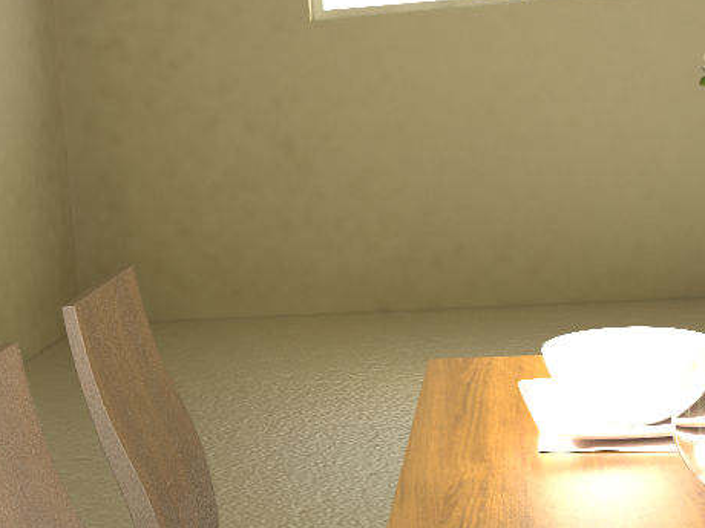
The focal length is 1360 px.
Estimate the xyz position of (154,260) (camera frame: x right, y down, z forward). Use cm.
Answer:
(-106, -2, 722)

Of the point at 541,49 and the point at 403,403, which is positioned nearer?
the point at 403,403

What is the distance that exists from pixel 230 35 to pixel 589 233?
6.84 feet

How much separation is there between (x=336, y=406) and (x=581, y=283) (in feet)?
7.04

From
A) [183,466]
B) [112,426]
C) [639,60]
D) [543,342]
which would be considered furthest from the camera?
[639,60]

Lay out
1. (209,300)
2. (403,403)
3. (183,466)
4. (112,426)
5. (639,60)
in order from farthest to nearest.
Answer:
(209,300) > (639,60) > (403,403) > (183,466) > (112,426)

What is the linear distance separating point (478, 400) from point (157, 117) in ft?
17.2

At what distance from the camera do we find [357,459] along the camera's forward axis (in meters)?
4.57

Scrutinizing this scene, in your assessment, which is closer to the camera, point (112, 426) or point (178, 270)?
point (112, 426)

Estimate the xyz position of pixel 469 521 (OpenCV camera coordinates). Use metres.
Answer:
(0.13, 0.29, 1.57)

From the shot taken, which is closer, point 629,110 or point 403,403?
point 403,403

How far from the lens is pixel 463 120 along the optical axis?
22.7 ft

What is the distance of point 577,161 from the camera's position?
6890 mm

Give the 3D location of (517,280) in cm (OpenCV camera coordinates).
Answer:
(83, 8, 702)

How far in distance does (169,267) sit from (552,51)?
2.28m

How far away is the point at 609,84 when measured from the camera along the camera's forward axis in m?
6.81

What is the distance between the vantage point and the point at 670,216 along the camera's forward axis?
6885mm

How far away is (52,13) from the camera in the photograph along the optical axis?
7034 mm

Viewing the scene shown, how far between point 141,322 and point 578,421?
69 centimetres

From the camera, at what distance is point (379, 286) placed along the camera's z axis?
710 cm

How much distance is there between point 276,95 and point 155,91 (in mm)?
648

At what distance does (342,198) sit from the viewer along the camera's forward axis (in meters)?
7.05

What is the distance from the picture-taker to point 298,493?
4.25 meters
